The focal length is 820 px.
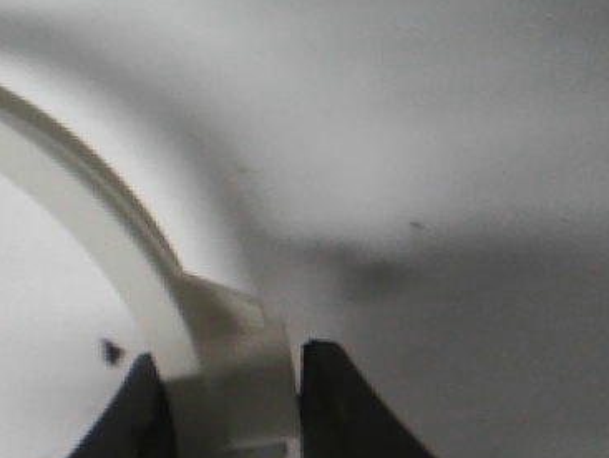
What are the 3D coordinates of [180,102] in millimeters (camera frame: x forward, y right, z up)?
(136, -21, 21)

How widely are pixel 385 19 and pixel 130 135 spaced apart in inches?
1.85

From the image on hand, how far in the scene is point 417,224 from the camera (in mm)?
140

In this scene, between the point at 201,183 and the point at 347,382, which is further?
the point at 201,183

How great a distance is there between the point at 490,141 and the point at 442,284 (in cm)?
2.5

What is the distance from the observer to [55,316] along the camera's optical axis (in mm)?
149

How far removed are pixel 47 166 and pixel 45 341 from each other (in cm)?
6.0

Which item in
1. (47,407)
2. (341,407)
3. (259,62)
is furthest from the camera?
(47,407)

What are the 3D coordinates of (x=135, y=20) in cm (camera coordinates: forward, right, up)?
(13.3, -2.8, 3.5)

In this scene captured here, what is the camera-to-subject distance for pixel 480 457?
0.493 ft

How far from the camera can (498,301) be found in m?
0.143

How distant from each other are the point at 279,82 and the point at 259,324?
0.042 m

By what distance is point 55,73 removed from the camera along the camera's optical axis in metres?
0.137

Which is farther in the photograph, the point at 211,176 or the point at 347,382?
the point at 211,176

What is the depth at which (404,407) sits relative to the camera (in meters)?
0.148

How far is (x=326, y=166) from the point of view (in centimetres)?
13.8

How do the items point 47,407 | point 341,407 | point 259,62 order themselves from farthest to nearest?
point 47,407 → point 259,62 → point 341,407

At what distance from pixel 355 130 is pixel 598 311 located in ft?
0.165

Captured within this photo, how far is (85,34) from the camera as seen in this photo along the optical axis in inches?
5.28

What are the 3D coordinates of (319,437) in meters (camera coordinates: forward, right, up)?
(0.090, 0.001, -0.022)

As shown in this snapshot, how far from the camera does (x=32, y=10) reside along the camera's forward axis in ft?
0.439
